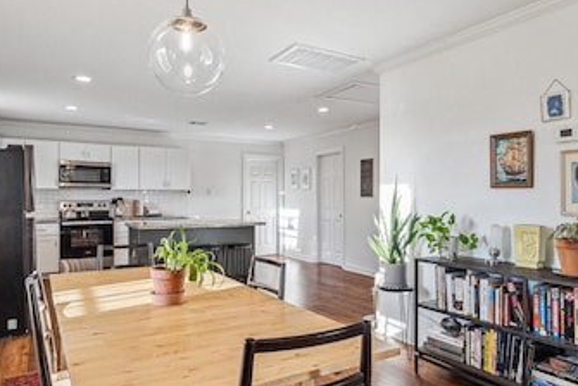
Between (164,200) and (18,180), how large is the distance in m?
4.10

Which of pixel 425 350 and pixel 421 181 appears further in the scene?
pixel 421 181

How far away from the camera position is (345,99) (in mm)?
5426

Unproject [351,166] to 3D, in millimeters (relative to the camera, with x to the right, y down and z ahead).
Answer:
(1056, -434, 7408)

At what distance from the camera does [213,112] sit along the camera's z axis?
21.0 ft

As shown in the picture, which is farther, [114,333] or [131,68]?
[131,68]

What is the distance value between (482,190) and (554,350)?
1.15 metres

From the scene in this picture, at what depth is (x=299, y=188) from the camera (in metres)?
8.87

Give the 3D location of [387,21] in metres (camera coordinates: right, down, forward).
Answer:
(0.69, -1.18, 3.10)

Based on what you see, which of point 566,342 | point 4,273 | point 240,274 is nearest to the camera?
point 566,342

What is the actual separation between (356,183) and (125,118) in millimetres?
3728

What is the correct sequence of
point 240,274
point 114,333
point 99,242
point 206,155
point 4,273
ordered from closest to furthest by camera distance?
point 114,333
point 4,273
point 240,274
point 99,242
point 206,155

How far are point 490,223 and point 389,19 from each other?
1587mm

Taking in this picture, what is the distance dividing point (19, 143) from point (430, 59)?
19.8 ft

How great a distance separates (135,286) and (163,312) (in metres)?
0.58

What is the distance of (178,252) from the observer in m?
2.08

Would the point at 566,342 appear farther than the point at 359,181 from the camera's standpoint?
No

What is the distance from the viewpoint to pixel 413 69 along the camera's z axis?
379 centimetres

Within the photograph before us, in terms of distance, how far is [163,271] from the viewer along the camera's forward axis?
2.04m

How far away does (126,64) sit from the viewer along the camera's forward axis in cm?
418

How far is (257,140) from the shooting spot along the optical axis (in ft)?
30.2

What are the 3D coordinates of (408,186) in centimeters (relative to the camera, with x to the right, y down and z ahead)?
(104, -5, 381)

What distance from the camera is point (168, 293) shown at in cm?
203
